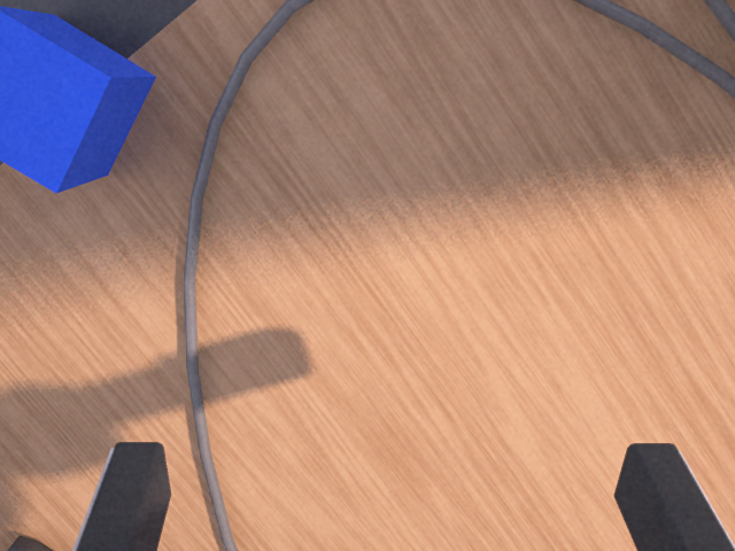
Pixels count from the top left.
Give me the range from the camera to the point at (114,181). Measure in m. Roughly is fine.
~0.18 meters

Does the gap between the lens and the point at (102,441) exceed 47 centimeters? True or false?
false

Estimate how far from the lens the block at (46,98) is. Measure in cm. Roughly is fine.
~14 centimeters

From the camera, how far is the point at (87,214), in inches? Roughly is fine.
~7 inches

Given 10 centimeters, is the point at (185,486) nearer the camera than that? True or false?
false

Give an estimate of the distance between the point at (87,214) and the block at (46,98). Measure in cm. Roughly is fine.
~4 centimeters

